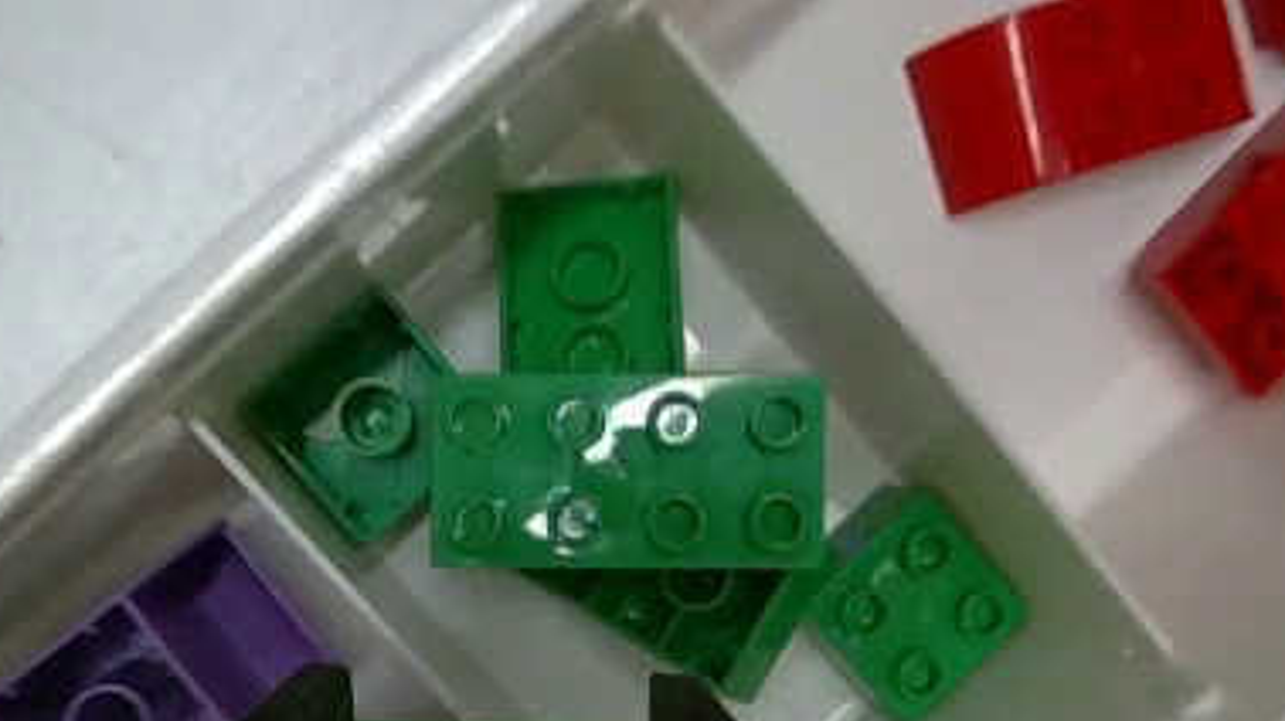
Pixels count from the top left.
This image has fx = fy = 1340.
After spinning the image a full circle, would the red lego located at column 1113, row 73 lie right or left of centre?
right
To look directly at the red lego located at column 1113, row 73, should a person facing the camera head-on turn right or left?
left
